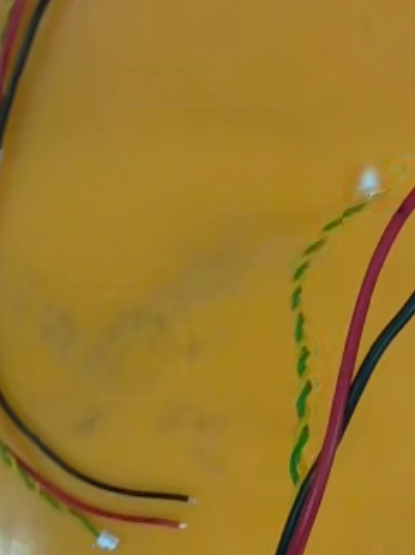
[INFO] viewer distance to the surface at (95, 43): 17 centimeters.
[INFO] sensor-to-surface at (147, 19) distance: 17 centimeters.
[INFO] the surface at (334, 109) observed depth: 17 centimeters.
